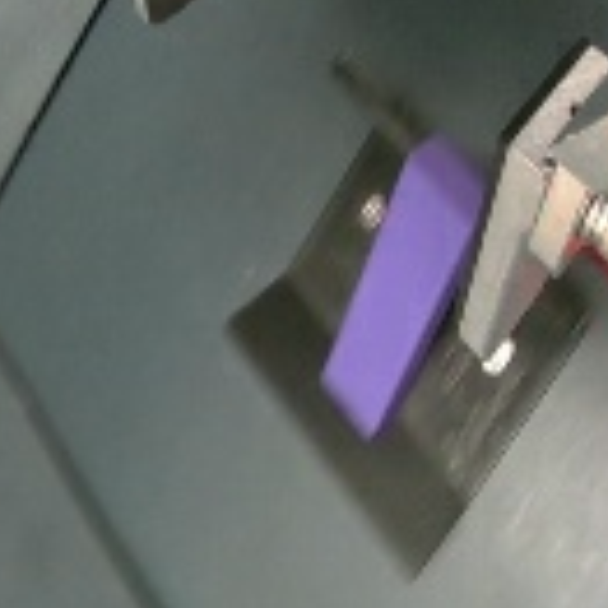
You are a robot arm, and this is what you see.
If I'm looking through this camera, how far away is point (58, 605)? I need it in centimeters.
37.2

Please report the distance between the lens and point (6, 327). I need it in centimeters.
43.7

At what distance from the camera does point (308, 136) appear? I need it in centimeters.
36.9

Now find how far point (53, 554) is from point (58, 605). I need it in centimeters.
2.1

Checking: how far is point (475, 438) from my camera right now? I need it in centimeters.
32.7

